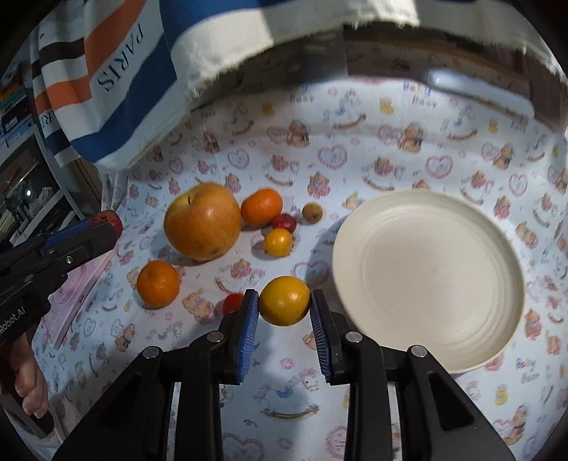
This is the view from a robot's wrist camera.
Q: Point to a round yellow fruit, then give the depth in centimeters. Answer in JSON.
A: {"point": [284, 300], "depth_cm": 11}
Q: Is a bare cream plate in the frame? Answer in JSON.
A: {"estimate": true}
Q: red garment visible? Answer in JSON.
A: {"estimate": false}
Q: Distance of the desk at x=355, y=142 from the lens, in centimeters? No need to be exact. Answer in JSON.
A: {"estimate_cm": 22}
